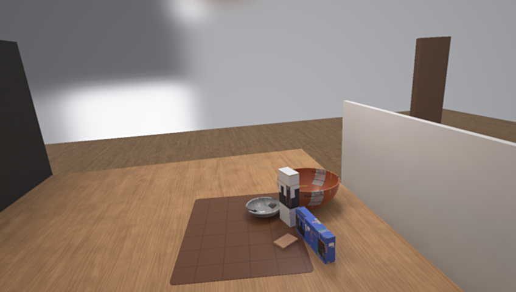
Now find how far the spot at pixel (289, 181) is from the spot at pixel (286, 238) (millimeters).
137
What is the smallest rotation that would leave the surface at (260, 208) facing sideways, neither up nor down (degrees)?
88
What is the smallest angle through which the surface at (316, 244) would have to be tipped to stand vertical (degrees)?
0
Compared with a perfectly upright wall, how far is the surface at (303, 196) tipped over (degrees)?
9
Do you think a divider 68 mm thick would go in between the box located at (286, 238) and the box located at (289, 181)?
no
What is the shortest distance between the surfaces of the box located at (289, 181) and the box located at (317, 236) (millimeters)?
18
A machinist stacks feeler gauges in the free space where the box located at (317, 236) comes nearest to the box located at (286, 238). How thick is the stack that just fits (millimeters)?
14
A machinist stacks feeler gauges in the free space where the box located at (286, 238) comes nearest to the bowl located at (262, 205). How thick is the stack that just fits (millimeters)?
80
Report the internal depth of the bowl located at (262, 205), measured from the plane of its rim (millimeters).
19
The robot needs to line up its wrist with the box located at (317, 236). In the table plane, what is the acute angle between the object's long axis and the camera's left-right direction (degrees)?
72
